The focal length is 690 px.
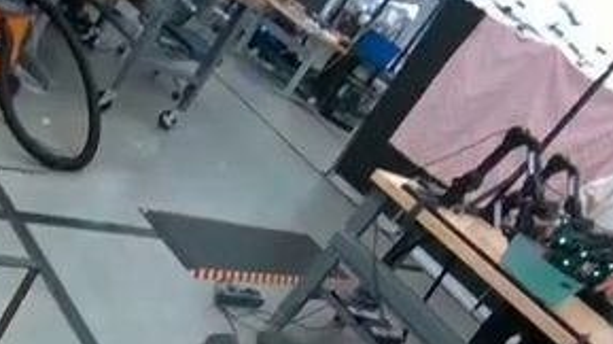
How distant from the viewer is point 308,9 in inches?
219.80

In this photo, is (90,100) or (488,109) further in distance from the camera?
(488,109)

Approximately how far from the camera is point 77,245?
7.894 ft

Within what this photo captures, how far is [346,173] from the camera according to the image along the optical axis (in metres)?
4.933

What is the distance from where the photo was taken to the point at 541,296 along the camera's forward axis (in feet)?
7.920

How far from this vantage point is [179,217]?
3.124m

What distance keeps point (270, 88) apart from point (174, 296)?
12.569ft

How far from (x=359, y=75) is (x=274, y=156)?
1212 mm

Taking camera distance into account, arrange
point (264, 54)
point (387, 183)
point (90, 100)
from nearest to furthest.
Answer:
point (387, 183), point (90, 100), point (264, 54)

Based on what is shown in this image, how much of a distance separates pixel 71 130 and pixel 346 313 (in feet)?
4.964

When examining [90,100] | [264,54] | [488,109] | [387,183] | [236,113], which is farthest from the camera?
[264,54]

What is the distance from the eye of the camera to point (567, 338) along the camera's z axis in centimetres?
227.4

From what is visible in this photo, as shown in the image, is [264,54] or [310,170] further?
[264,54]

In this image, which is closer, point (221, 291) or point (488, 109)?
point (221, 291)

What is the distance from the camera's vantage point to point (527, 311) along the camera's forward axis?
2.329 meters

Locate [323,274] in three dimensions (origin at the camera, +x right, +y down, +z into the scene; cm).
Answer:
(6.0, 41.9, 281.8)

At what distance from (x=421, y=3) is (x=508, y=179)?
8.518ft

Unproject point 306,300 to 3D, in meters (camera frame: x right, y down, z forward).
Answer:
(-0.007, 0.533, 2.855)

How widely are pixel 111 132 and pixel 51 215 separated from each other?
3.468 ft

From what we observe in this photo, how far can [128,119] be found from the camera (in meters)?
3.731

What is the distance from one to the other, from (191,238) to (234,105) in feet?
8.018

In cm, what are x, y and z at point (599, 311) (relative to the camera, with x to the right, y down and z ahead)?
(104.5, 51.4, 268.6)

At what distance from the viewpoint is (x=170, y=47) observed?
4.310 metres
